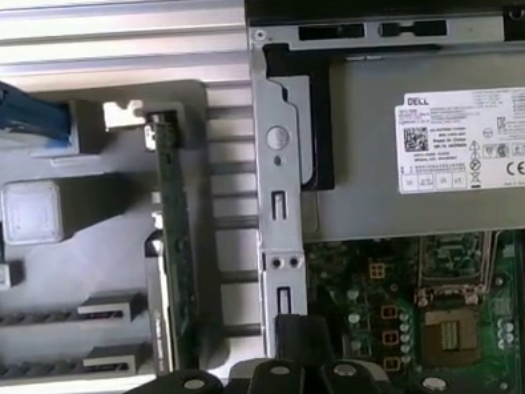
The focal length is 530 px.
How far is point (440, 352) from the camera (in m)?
0.367
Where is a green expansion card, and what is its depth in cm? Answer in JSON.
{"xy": [172, 230], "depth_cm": 31.2}
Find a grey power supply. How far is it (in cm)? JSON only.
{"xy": [463, 151], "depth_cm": 22.4}
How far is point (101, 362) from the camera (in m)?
0.355
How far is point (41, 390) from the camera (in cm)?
37.9
